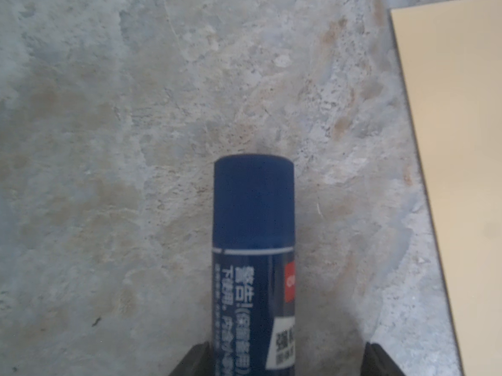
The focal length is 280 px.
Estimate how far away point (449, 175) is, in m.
0.105
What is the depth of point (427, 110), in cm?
10.6
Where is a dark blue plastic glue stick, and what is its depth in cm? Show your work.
Location: (254, 183)
Edges: (213, 293), (295, 293)
Span in pixels = 295 - 213 = 82 px
Actual span ≈ 2.3 cm
Distance from the camera = focal length · actual span / span in pixels = 280 · 2.3 / 82 = 7.9 cm
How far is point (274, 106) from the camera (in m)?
0.105
